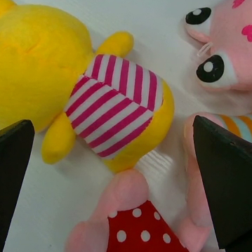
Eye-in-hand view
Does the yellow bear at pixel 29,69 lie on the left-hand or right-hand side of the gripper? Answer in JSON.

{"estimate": "left"}

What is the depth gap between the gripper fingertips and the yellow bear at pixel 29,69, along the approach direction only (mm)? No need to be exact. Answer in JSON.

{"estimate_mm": 66}

